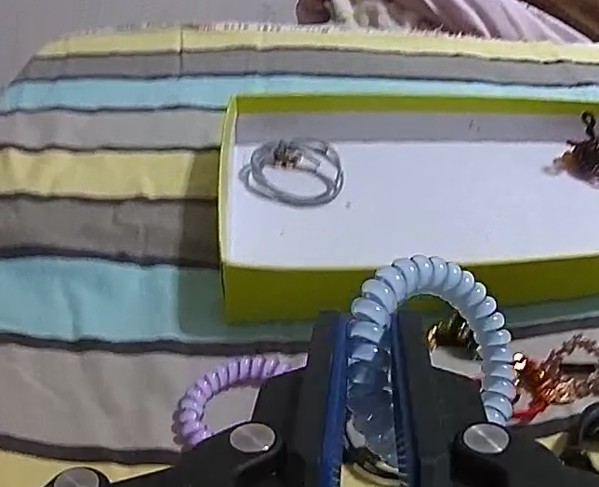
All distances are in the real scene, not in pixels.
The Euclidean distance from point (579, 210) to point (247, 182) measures 19.8 cm.
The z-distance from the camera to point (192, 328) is 24.6 cm.
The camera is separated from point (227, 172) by 28.1 cm.
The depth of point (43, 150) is 34.4 cm.
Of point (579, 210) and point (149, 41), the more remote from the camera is point (149, 41).
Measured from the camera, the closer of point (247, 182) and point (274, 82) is point (247, 182).
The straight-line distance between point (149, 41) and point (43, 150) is 18.1 cm.
